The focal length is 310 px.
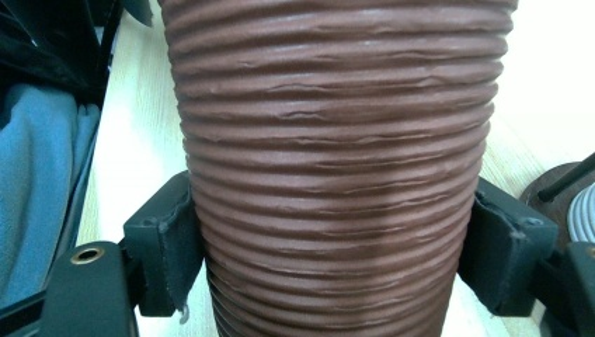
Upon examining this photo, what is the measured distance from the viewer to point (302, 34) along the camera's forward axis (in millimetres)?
45

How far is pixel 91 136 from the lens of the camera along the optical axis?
24.2 cm

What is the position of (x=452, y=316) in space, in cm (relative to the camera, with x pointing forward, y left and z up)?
(16.2, -8.3, -7.9)

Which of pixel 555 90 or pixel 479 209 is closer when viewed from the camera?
pixel 479 209

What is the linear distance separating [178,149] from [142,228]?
0.173 meters

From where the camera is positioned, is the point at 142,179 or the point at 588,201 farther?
the point at 142,179

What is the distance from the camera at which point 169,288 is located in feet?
0.215

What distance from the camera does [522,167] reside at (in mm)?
204

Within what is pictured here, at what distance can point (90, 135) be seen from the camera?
0.241m

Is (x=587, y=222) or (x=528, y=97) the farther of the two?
(x=528, y=97)

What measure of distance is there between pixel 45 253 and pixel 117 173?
0.216ft

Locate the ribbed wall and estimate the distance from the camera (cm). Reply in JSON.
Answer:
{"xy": [337, 174], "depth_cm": 5.1}

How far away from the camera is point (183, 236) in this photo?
69 mm

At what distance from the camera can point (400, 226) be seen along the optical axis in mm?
56

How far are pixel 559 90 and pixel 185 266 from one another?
0.296 m

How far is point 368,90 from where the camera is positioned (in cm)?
4.7

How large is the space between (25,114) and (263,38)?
247mm

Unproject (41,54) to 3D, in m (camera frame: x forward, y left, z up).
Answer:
(0.257, 0.217, 0.097)
